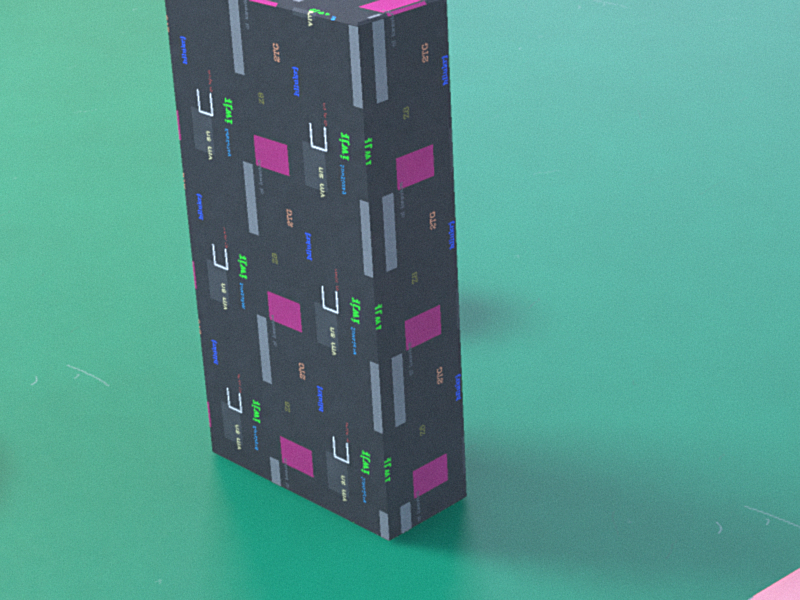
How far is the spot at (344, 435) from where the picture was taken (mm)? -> 574 mm.
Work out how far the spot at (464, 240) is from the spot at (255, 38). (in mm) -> 269 mm.
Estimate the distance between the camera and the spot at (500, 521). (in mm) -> 584 mm.
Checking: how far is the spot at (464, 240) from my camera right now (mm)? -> 795 mm.
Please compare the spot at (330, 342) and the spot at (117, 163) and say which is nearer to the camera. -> The spot at (330, 342).
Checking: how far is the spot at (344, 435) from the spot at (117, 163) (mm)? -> 371 mm.
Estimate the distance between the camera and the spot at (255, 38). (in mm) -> 540 mm.
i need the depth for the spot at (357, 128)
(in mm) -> 520 mm.
